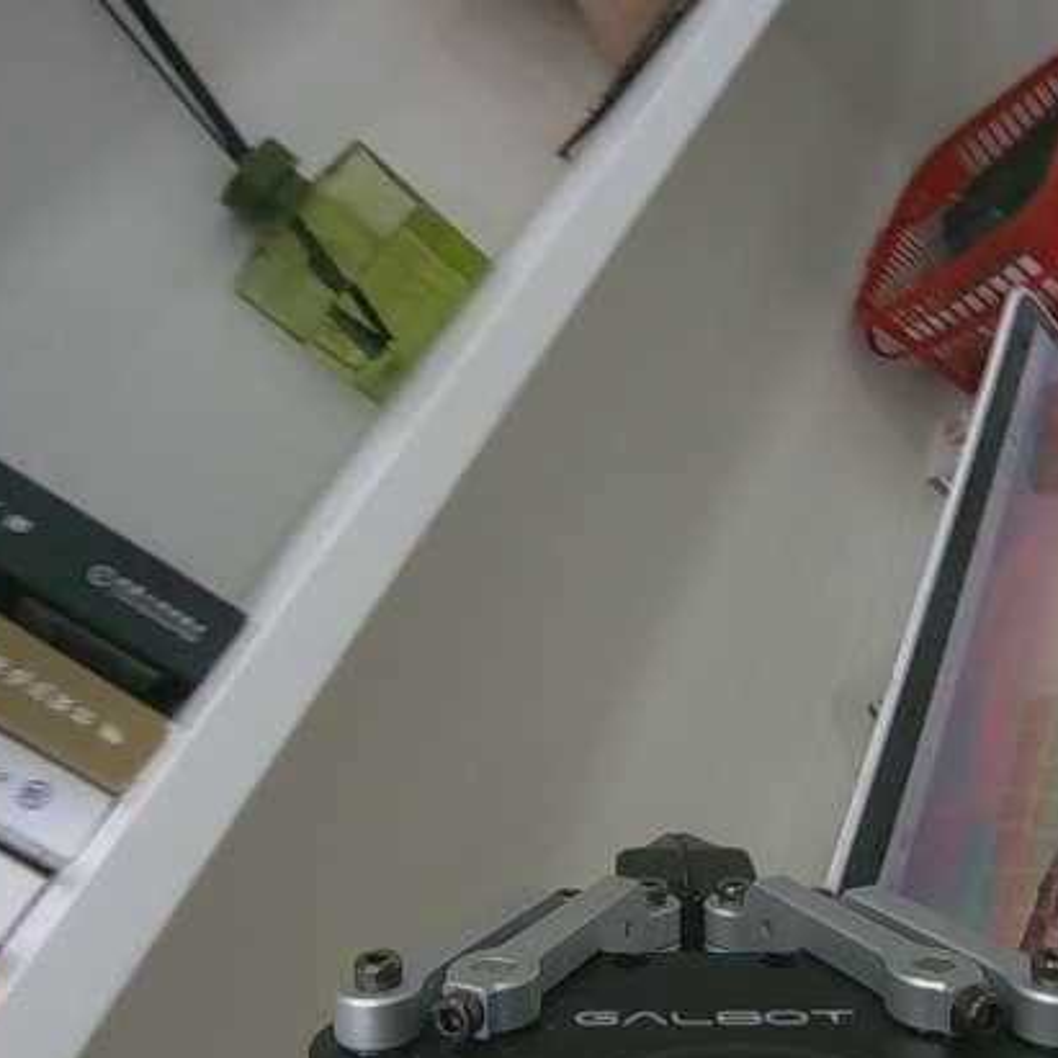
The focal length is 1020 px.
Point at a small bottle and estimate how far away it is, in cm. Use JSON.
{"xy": [353, 269], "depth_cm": 49.6}
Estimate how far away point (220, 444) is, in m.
0.473
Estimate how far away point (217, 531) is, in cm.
46.1
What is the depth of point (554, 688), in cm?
55.0
